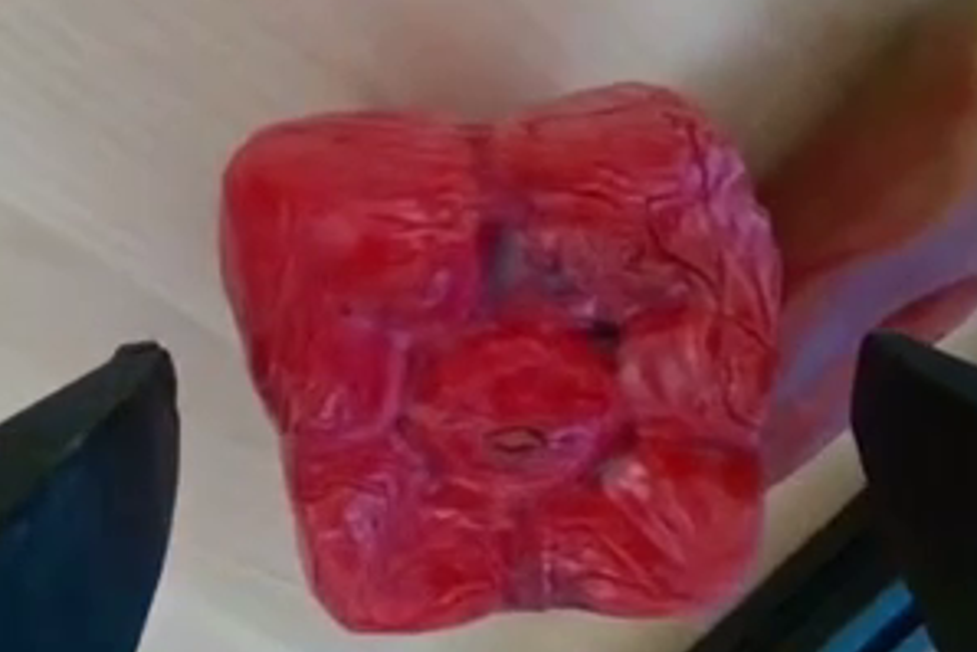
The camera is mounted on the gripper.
For the wrinkled red pepper near (x=503, y=280), the width is 2.0 in.
